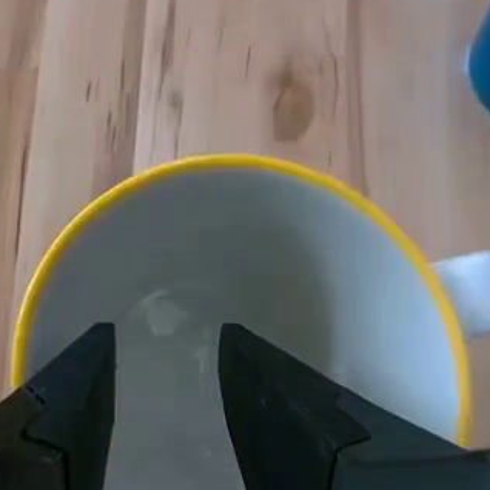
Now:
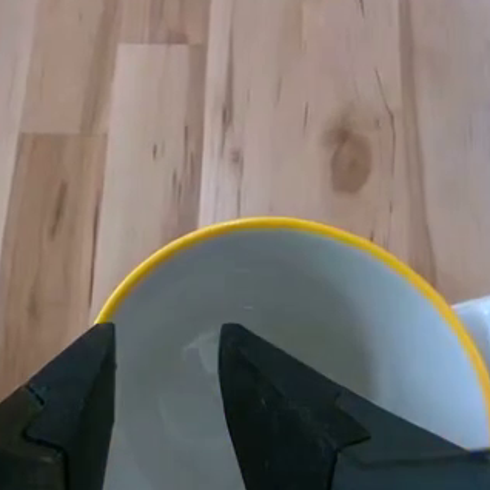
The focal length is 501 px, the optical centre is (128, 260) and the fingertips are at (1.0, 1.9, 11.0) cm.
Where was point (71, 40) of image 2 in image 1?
out of view
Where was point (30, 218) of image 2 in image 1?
out of view
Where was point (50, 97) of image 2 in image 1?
out of view
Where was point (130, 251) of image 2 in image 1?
[59, 198]
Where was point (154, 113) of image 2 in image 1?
[89, 49]
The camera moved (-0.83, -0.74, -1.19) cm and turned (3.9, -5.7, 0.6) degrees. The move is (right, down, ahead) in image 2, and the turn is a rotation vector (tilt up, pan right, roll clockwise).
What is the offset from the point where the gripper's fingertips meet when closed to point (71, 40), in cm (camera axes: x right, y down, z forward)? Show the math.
In image 1: out of view, so can't triangulate
Estimated depth ≈ 25.0 cm
Right of the camera = (x − centre x) × depth / focal length = (71 − 128) × 25.0 / 501 = -2.8 cm
Down from the camera = (y − centre y) × depth / focal length = (40 − 260) × 25.0 / 501 = -11.0 cm
From the fingertips = (right, down, depth) − fingertips = (-2.8, -11.0, 25.0) − (1.0, 1.9, 11.0) = (-3.8, -12.9, 14.0) cm
If I closed now, would that point be between the fingertips? no
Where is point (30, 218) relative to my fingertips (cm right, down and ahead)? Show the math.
In image 1: out of view, so can't triangulate
Estimated depth ≈ 23.1 cm
Right of the camera = (x − centre x) × depth / focal length = (30 − 128) × 23.1 / 501 = -4.5 cm
Down from the camera = (y − centre y) × depth / focal length = (218 − 260) × 23.1 / 501 = -1.9 cm
From the fingertips = (right, down, depth) − fingertips = (-4.5, -1.9, 23.1) − (1.0, 1.9, 11.0) = (-5.5, -3.8, 12.1) cm
If I closed now, would that point be between the fingertips? no
